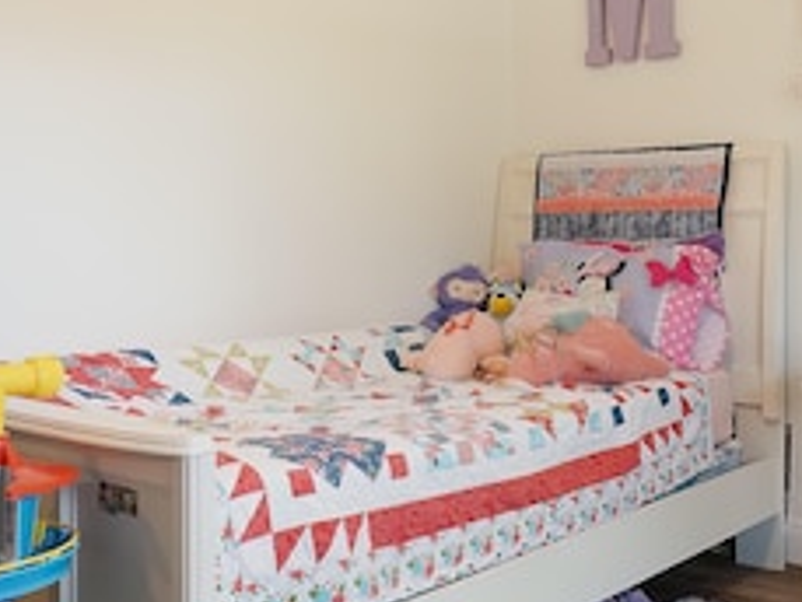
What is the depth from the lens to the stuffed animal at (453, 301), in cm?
349.8
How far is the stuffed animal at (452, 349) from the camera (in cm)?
313.3
